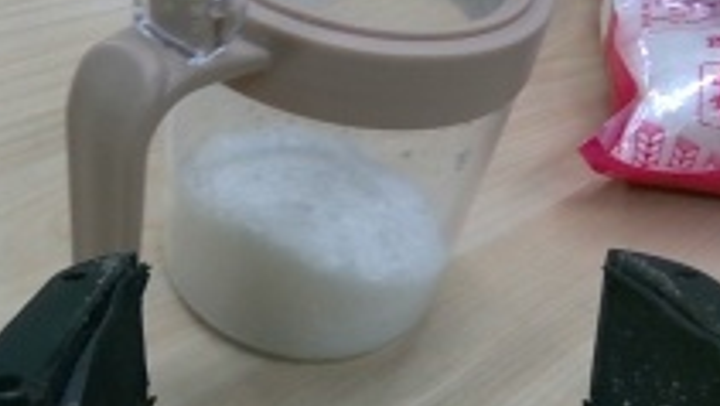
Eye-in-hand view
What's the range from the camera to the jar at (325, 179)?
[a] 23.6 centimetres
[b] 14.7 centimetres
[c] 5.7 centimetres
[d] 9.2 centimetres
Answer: [b] 14.7 centimetres
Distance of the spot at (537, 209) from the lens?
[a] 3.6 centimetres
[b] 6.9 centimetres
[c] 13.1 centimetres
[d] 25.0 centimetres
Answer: [d] 25.0 centimetres
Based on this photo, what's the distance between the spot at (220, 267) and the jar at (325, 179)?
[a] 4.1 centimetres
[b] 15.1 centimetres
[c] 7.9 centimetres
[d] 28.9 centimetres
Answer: [a] 4.1 centimetres
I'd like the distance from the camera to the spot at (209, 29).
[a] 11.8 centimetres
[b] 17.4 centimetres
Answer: [a] 11.8 centimetres
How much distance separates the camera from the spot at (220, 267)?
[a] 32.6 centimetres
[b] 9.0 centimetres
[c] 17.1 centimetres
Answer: [c] 17.1 centimetres
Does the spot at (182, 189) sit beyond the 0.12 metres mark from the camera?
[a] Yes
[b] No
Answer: [a] Yes
